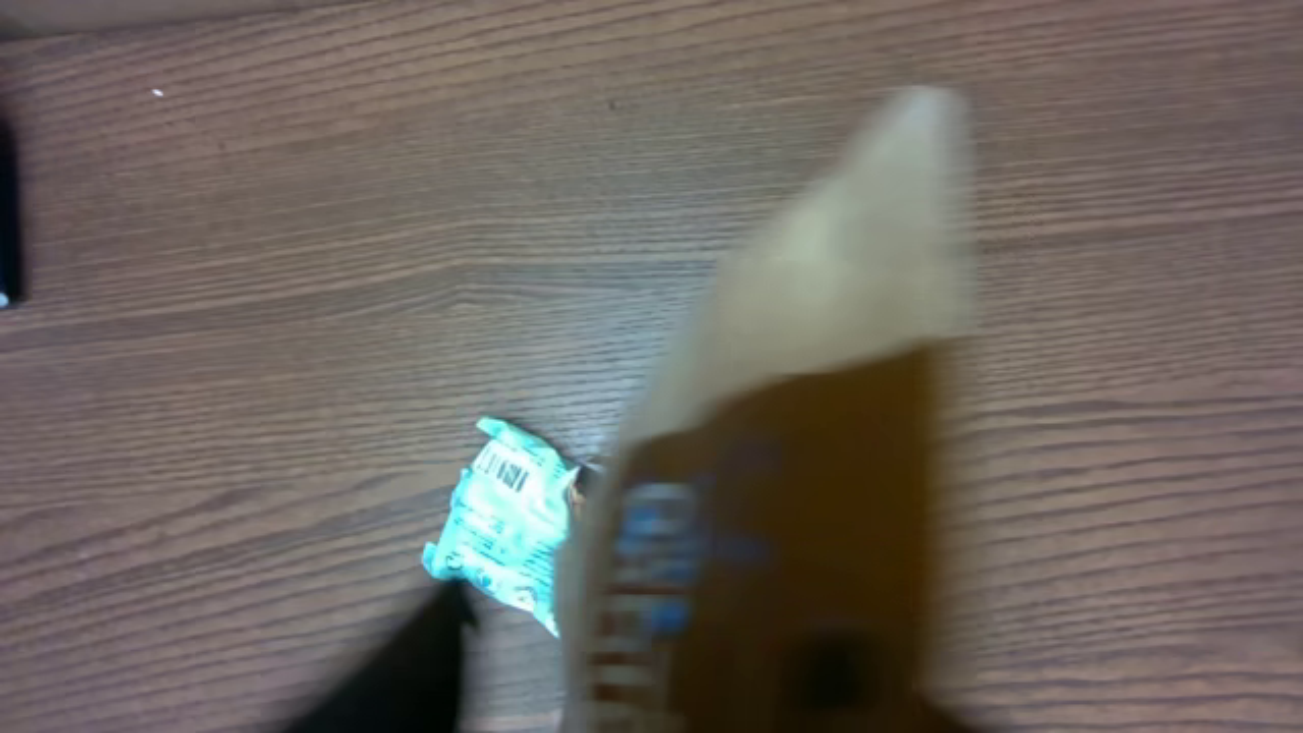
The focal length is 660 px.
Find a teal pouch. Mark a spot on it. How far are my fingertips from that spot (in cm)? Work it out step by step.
Where the fingertips would meet: at (644, 606), depth ~ 9.5 cm
Teal pouch: at (510, 518), depth ~ 30.9 cm
Forward = object depth - fingertip depth = 30.9 - 9.5 = 21.4 cm
Right of the fingertips ~ -6.3 cm
Down from the fingertips ~ 3.8 cm
Distance = sqrt(forward**2 + right**2 + down**2) = sqrt(21.4**2 + (-6.3)**2 + 3.8**2) = 22.6 cm
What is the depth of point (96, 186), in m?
0.348
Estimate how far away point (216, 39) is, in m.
0.355
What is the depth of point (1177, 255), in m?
0.326
